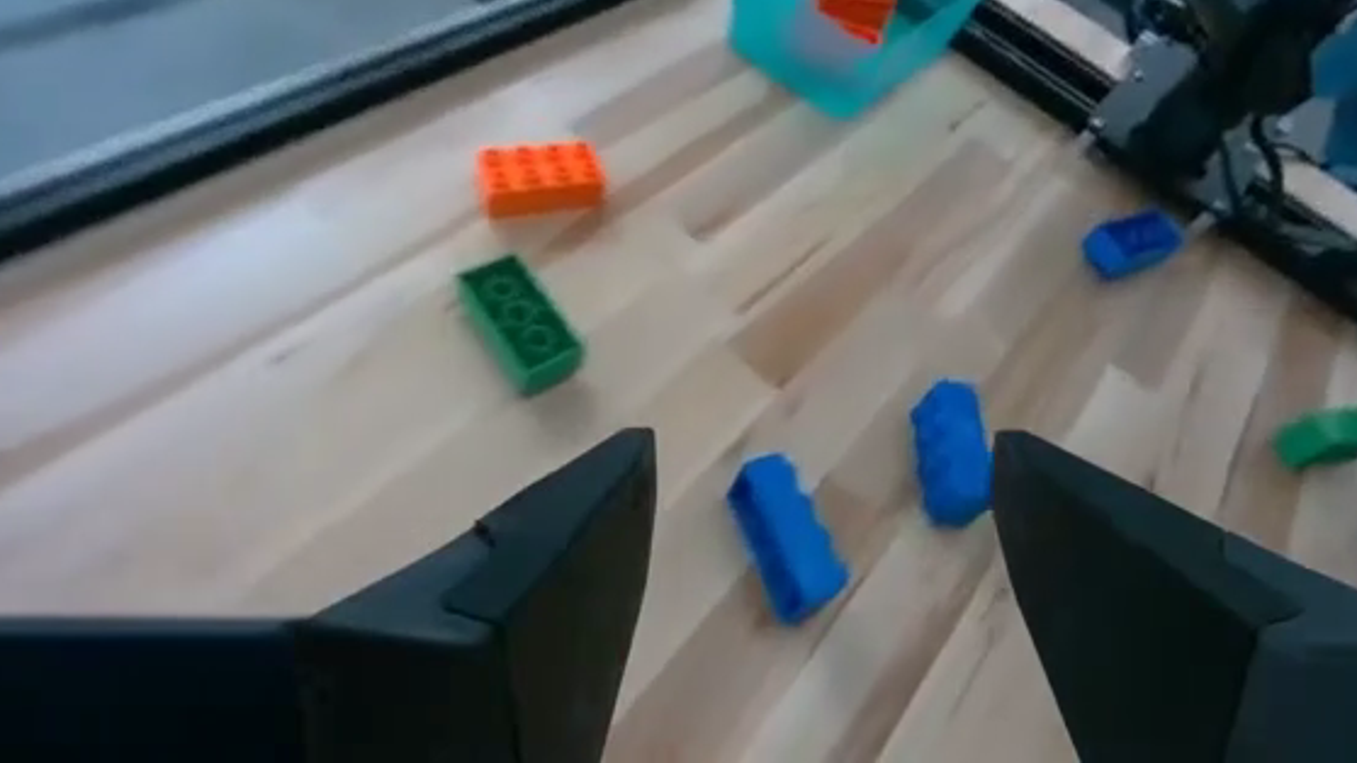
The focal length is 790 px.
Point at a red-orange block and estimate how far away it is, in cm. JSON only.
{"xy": [543, 178], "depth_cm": 41.9}
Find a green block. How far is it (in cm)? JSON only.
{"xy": [521, 324], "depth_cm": 36.1}
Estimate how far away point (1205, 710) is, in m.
0.065
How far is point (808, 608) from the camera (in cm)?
32.0
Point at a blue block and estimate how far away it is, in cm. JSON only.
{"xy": [801, 569], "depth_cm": 31.8}
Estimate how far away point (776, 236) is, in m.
0.468
